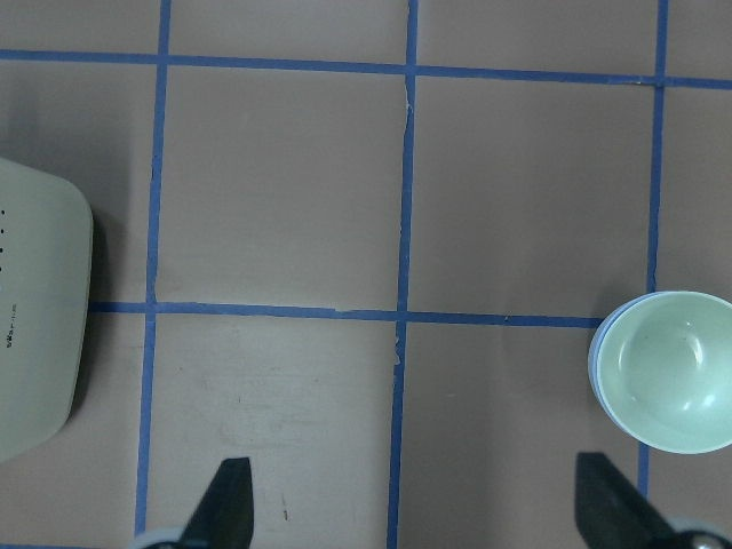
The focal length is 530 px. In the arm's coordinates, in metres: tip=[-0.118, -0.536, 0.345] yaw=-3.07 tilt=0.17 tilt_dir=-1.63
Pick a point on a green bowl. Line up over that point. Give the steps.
Green bowl: at (661, 349)
Going straight down, the gripper lands at: (378, 357)
Offset right in the picture ≈ 0.269 m
Offset up in the picture ≈ 0.004 m
Picture right, in the arm's axes = (cos(yaw), sin(yaw)) = (cos(-3.07), sin(-3.07)) = (-0.997, -0.072)
Picture up, in the arm's axes = (-sin(yaw), cos(yaw)) = (0.072, -0.997)
Move = offset right × picture right + offset up × picture up = 0.269 × (-0.997, -0.072) + 0.004 × (0.072, -0.997) = (-0.268, -0.023) m
Goal = tip + move = (-0.118, -0.536) + (-0.268, -0.023) = (-0.386, -0.559) m
Distance to move = √((-0.268)² + (-0.023)²) = 0.269 m
Lined up to begin with (within 0.02 m)? 0.269 ≥ 0.02, so no
